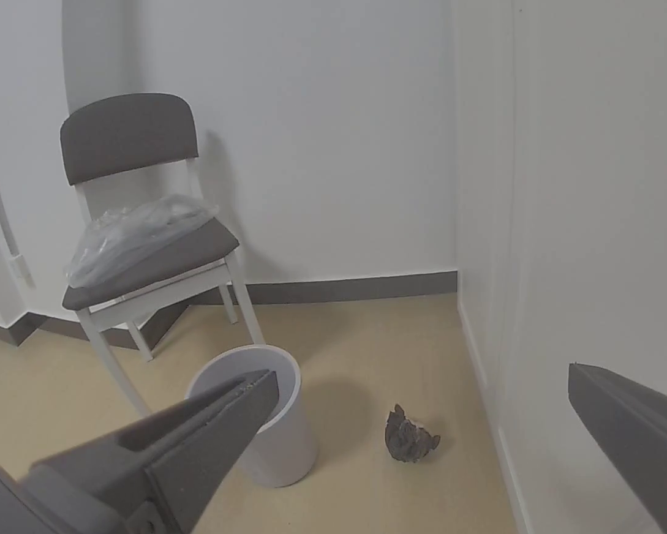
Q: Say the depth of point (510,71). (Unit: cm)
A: approx. 28.2cm
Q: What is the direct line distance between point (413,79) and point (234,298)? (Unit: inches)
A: approx. 39.8in
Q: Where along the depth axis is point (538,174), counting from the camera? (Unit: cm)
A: approx. 26.2cm
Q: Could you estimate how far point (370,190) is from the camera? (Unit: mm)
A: approx. 983mm
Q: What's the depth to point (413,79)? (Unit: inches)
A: approx. 31.2in
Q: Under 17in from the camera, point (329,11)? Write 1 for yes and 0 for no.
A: 0
